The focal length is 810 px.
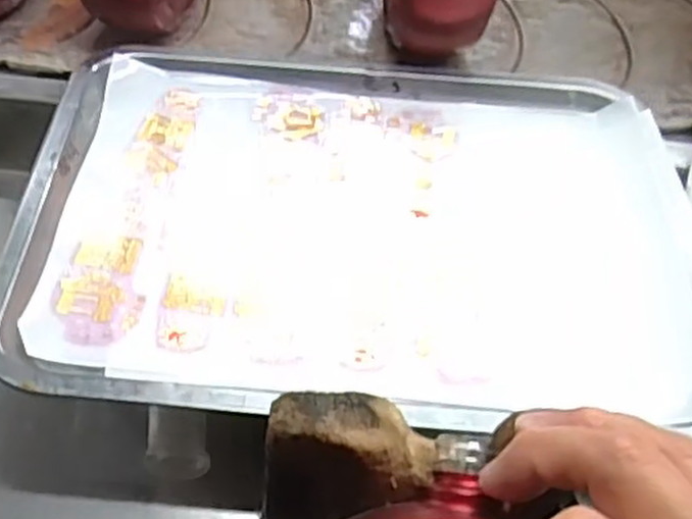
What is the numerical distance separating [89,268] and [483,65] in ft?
1.049

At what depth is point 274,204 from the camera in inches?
17.77

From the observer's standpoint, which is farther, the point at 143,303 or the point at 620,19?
the point at 620,19

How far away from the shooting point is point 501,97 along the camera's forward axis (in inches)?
20.66

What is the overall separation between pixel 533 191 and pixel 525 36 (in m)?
0.186

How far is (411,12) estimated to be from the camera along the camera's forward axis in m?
0.524

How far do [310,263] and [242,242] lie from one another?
0.129 ft

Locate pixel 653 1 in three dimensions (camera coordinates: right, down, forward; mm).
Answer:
(230, -194, 649)

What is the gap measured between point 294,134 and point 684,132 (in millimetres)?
259

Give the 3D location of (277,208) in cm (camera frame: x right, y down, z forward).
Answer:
(-3.9, -2.8, 45.0)

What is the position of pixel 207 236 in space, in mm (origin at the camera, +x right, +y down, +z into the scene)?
(-75, -12, 431)

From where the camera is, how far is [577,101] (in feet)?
1.722

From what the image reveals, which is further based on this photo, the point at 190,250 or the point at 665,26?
the point at 665,26

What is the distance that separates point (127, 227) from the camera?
0.425m

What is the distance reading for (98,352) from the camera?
0.369 m

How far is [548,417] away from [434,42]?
1.107 ft

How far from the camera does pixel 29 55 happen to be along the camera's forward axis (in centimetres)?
53.0

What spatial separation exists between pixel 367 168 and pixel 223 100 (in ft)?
0.337

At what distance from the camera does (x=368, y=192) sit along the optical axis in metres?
0.463

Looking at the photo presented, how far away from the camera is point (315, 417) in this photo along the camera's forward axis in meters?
0.264

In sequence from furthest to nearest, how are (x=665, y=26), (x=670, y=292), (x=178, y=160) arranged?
(x=665, y=26)
(x=178, y=160)
(x=670, y=292)

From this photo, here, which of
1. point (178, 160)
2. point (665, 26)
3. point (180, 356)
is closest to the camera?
point (180, 356)

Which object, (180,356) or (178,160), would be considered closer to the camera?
(180,356)
